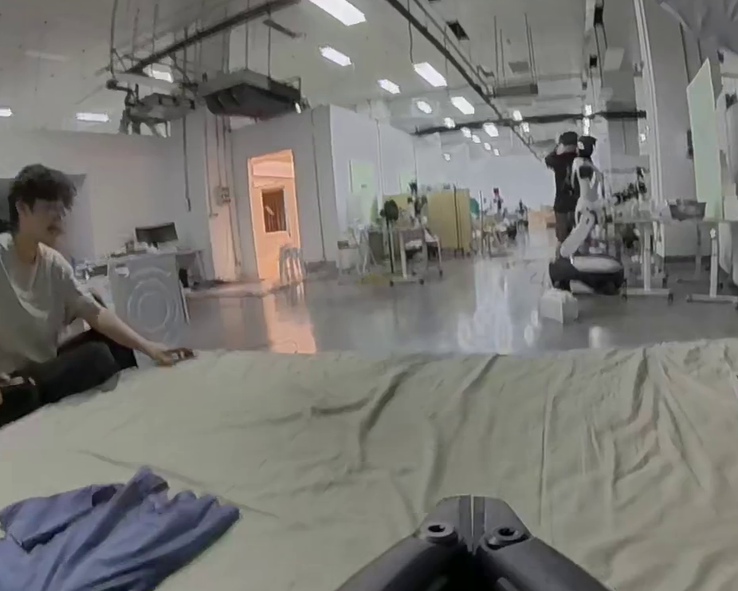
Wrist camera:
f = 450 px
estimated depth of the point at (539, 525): 0.48 m
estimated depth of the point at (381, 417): 0.88 m
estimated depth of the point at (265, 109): 7.63 m
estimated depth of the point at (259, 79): 6.93 m
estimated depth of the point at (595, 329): 2.83 m
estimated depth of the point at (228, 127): 8.17 m
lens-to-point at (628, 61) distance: 6.03 m
